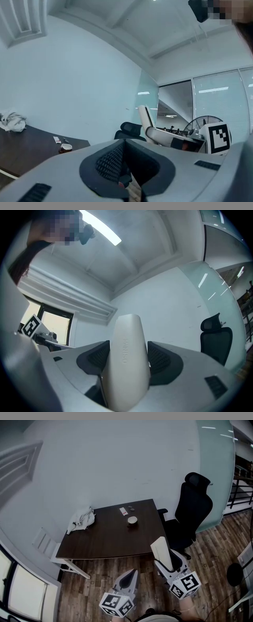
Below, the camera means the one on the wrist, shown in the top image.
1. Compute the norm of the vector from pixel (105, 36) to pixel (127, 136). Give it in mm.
2437 mm
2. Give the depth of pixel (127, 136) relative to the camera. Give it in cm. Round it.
115 cm
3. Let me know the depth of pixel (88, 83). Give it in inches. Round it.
47 in
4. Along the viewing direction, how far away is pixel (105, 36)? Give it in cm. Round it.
174 cm
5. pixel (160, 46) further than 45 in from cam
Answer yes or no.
yes
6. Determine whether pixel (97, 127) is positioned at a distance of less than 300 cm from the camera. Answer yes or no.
yes
